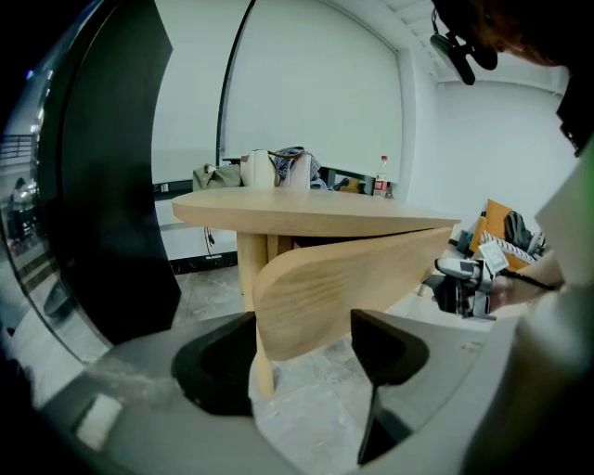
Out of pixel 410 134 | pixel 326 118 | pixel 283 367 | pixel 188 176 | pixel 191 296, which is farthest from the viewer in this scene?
pixel 410 134

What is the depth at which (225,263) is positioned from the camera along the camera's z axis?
75.4 cm

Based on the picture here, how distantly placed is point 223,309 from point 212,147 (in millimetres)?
856

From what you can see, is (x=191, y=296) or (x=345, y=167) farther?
(x=345, y=167)

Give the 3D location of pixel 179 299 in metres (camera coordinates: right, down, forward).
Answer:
(-0.546, 0.274, 0.493)

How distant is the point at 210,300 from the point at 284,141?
1.045 m

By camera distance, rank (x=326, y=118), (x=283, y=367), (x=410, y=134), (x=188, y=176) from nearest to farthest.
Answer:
(x=283, y=367), (x=188, y=176), (x=326, y=118), (x=410, y=134)

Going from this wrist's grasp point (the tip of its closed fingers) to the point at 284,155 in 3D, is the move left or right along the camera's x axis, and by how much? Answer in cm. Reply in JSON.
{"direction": "left", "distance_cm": 8.5}

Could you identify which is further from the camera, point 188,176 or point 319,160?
point 319,160

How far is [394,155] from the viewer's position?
3.929 feet

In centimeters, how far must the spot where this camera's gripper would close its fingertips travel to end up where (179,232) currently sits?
76.8

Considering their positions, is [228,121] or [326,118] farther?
[326,118]

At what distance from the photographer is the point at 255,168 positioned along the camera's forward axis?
2.110ft

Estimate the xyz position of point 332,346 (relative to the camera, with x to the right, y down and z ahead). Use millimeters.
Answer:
(111, 359, 394)

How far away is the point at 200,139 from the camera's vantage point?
598mm

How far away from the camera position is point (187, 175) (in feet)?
2.117

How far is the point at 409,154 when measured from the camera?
1.150 metres

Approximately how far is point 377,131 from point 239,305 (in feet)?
5.661

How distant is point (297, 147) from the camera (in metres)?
0.681

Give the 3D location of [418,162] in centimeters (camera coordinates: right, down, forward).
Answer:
(134.3, -86.9, 118.1)

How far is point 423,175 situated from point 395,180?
1.531 ft

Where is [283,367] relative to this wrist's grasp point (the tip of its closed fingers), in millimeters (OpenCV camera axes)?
(-54, 323, 212)

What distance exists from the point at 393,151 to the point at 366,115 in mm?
489

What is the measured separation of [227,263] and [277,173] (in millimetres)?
578

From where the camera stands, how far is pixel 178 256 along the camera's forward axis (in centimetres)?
60.9

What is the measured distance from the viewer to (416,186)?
1308mm

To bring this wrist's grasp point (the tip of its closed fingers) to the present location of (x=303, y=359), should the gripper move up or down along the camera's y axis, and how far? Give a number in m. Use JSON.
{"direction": "down", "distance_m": 0.316}
